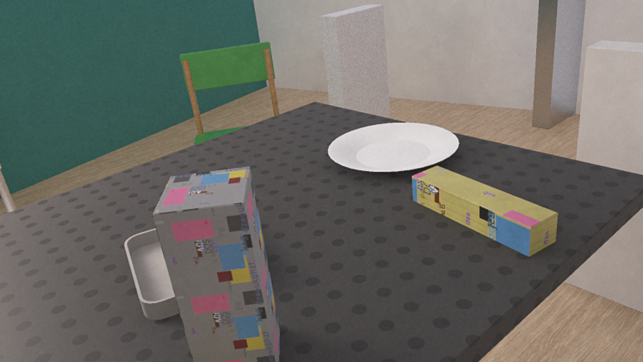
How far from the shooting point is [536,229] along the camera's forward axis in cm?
59.3

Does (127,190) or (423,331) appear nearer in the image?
(423,331)

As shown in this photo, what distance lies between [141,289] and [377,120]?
2.012 feet

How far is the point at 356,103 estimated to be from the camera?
257.1 cm

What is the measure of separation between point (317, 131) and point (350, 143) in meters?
0.129

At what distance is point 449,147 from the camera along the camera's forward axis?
0.872 meters

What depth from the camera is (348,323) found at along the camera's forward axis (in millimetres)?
536

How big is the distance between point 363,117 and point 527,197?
1.491 feet

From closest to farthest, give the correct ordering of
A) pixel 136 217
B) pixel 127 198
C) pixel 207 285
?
pixel 207 285 → pixel 136 217 → pixel 127 198

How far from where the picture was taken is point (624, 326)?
69.50 inches

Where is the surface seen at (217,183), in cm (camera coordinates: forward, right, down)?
(44.0, -8.5, 0.2)

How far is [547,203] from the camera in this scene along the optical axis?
0.705 metres

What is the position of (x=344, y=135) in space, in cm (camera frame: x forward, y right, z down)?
(96.8, 4.1, -8.2)

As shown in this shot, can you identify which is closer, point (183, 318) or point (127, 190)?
point (183, 318)

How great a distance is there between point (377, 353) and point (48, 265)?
0.467 m

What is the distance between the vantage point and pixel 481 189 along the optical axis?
677 mm

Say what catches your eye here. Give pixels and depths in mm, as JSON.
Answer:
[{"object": "plate", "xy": [393, 146], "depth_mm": 933}, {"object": "box", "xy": [219, 266], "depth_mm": 424}]

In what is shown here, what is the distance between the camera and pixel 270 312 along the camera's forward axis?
18.78 inches
